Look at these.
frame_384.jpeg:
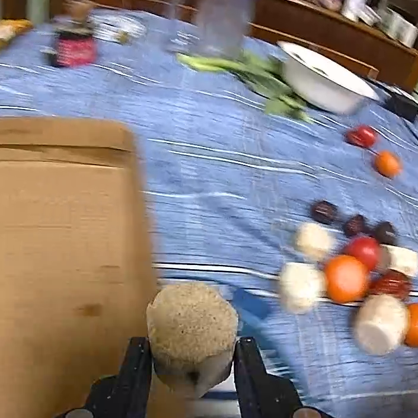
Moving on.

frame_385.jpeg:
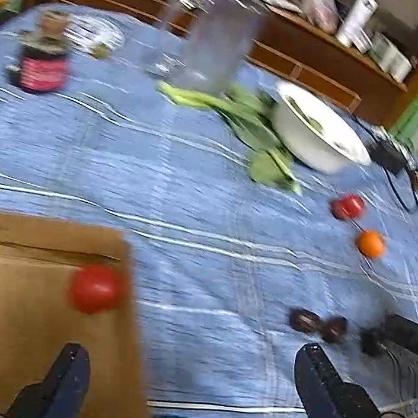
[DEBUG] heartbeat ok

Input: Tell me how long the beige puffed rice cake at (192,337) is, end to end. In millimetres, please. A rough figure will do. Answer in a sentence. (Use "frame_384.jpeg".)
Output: Based on the photo, the length of the beige puffed rice cake at (192,337) is estimated at 42mm.
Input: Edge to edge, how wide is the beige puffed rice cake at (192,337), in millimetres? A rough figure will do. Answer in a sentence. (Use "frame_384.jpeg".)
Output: A grasp on the beige puffed rice cake at (192,337) requires a jaw opening of about 28mm.
